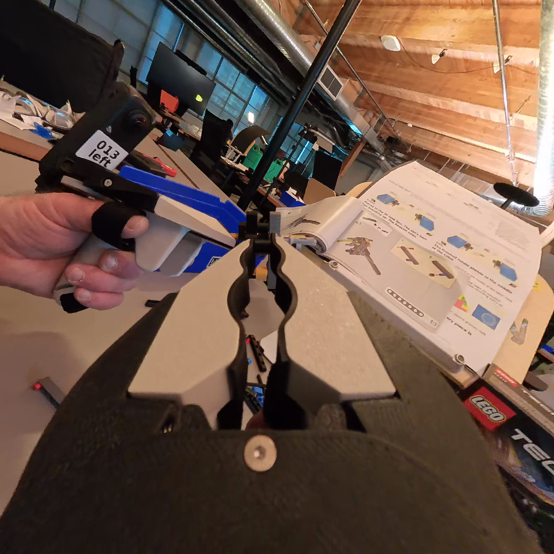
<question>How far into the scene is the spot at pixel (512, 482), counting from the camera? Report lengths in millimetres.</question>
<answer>The spot at pixel (512, 482) sits about 266 millimetres away.</answer>
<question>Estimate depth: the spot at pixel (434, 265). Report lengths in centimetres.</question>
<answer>Maybe 42 centimetres.</answer>
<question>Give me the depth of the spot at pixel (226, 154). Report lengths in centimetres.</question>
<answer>335 centimetres.</answer>
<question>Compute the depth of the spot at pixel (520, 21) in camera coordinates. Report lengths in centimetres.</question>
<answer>It's 272 centimetres away.</answer>
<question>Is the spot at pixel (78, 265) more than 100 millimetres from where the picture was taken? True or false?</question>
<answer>True.</answer>
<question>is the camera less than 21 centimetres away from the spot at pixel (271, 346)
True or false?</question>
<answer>False.</answer>
